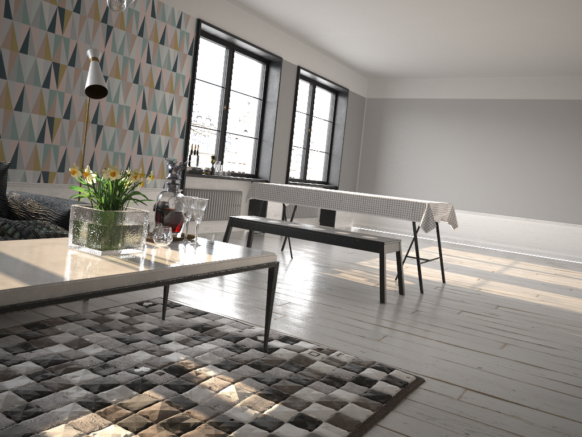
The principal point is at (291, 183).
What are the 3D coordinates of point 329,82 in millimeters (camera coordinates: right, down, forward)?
(672, -1772, 8806)

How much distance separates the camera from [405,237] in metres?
9.11

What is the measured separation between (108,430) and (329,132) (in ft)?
26.9

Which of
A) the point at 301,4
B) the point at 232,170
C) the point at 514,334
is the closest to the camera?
the point at 514,334

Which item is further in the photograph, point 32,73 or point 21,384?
point 32,73

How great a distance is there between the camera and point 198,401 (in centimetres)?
188

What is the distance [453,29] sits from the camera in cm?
654

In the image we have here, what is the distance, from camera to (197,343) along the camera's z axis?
2.48 m

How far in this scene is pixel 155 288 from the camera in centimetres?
354

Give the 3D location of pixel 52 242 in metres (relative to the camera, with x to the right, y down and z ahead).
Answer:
(-1.00, 0.24, 2.10)

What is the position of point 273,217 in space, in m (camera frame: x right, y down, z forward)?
(-0.27, 0.51, 7.73)

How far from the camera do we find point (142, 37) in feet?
17.4

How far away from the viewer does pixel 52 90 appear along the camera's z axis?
450cm

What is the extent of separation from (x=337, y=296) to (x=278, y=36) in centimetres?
467

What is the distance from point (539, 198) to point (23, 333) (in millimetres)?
8182

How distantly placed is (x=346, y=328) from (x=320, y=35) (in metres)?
5.34

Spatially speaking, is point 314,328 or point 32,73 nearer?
point 314,328

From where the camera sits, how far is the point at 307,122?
8.76 m

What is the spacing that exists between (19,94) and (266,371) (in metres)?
3.39

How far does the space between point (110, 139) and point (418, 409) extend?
407 cm

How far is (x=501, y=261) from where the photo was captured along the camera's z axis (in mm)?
7132

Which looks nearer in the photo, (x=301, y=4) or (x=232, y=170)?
(x=301, y=4)

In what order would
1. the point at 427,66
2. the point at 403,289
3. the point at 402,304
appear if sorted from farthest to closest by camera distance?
the point at 427,66
the point at 403,289
the point at 402,304
